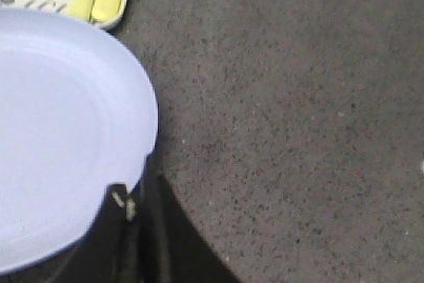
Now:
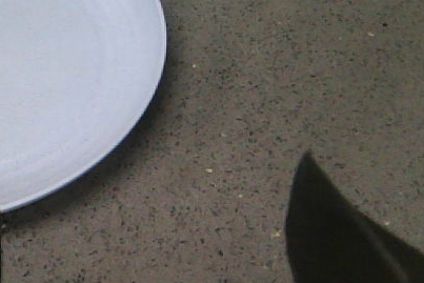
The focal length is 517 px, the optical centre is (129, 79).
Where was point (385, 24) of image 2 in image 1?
[353, 106]
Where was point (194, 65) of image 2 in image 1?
[183, 141]
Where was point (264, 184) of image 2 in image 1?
[249, 248]
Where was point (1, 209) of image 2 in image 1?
[9, 268]
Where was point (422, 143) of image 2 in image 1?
[391, 211]
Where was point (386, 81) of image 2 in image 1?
[356, 155]
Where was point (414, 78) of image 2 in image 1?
[380, 152]
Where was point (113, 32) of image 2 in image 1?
[110, 111]
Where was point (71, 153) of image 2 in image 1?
[72, 218]
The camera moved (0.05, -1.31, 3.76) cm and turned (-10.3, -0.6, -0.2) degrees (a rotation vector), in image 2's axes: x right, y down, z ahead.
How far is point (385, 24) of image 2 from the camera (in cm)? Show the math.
In image 1: (353, 106)
Lens distortion: small
Without the rotation = (353, 106) rotated by (10.3, 0.6, 0.2) degrees = (361, 13)
Parallax in x = 361 - 385 = -24 px
Pixels from centre = 361 - 129 = 232 px
Depth = (focal length * move right - pixels from centre * move ahead) / parallax = (517 * 0.05 - 232 * 3.76) / (-24) = (25.85 - 872.32) / (-24) = -846.47 / (-24) = 35.3 cm
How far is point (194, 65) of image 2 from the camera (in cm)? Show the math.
In image 1: (183, 141)
Lens distortion: small
Without the rotation = (183, 141) rotated by (10.3, 0.6, 0.2) degrees = (188, 48)
Parallax in y = 48 - 65 = -17 px
Pixels from centre = 48 - 79 = -31 px
Depth = (focal length * move down - pixels from centre * move ahead) / parallax = (517 * (-1.31) - (-31) * 3.76) / (-17) = (-677.27 - (-116.56)) / (-17) = -560.71 / (-17) = 33.0 cm
